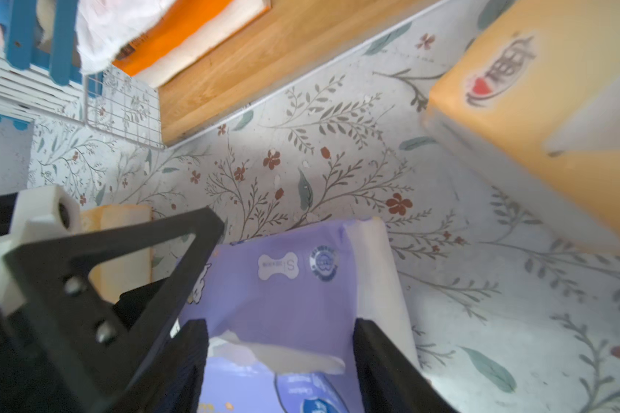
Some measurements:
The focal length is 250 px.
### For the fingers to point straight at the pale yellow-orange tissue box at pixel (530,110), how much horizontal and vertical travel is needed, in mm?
right 98, up 73

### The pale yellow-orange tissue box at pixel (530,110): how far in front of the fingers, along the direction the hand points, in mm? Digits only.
39

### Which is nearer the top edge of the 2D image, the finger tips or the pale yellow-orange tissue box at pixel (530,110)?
the pale yellow-orange tissue box at pixel (530,110)

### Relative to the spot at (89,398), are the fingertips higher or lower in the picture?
higher

